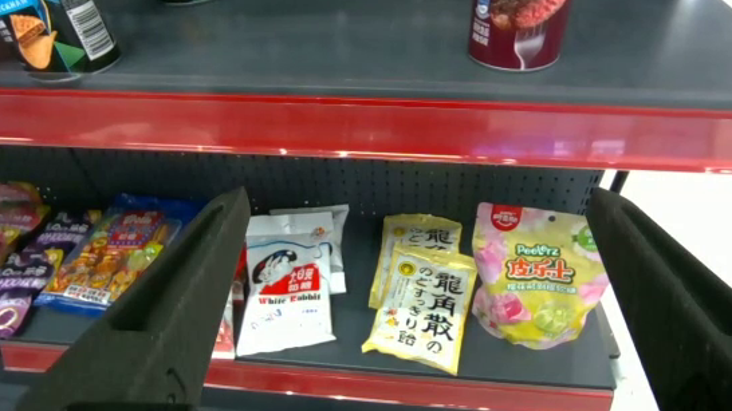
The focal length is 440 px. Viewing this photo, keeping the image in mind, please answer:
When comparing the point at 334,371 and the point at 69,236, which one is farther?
the point at 69,236

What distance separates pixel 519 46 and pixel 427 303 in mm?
422

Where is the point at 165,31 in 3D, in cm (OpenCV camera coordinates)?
(-17.2, -15.0, 39.5)

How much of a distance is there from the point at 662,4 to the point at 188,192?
0.740 metres

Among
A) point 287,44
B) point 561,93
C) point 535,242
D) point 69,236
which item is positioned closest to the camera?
point 561,93

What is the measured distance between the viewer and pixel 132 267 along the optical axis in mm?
706

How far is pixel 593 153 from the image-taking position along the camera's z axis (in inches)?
11.19

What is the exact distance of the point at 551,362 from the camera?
23.17 inches

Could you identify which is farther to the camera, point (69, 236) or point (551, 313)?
point (69, 236)

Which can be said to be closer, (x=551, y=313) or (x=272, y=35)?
(x=272, y=35)

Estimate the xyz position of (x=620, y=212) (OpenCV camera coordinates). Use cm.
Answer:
(6.5, 0.2, 11.1)

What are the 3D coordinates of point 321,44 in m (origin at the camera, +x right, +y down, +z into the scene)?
(-0.034, -0.126, 0.355)

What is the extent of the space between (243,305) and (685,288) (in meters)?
0.632

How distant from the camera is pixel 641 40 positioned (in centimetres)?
33.1

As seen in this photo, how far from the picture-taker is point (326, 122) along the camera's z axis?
11.67 inches

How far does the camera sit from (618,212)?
0.111 m

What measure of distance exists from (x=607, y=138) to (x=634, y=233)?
20.5 centimetres

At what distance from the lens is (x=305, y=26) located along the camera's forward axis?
390 millimetres

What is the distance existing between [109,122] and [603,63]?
349 millimetres

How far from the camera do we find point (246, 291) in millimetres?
669

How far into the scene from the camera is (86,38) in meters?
0.311

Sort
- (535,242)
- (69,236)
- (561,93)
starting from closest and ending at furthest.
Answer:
(561,93) < (535,242) < (69,236)

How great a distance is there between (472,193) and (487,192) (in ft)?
0.080
